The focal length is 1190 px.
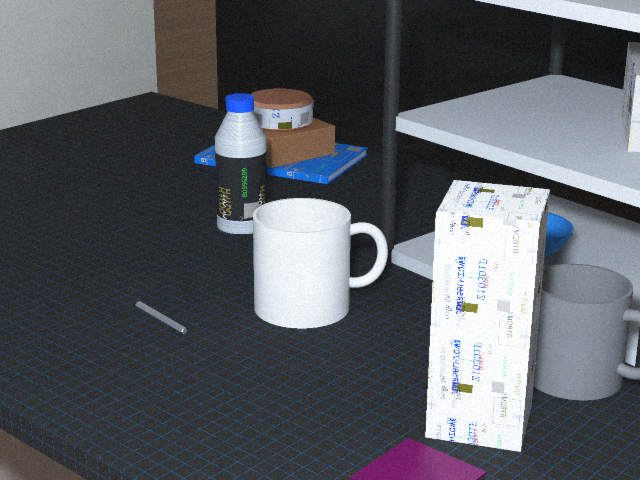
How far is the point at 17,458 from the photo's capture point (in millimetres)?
1819

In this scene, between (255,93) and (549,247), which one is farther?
(255,93)

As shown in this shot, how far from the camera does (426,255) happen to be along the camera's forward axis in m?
1.205

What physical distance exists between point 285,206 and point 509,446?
1.133 feet

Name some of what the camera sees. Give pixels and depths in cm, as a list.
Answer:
- bottle [240, 166]: 126.3 cm

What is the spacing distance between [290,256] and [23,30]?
0.751 meters

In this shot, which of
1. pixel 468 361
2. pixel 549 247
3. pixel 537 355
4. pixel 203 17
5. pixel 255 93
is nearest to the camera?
pixel 468 361

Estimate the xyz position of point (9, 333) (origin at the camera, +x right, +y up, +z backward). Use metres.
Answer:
(-0.278, -0.084, -1.068)

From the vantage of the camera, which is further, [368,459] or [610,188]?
[610,188]

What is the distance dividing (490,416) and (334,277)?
0.788 ft

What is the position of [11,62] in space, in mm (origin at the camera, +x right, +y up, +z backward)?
(-421, 242, -1629)

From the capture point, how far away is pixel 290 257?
105.6cm

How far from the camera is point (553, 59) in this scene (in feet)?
4.319

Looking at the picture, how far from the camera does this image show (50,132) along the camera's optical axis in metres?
1.633

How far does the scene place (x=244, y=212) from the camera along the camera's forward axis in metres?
1.283

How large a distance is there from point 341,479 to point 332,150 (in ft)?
2.364

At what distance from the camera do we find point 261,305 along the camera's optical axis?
1.094 m

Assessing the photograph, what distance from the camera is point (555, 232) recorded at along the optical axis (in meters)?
1.227
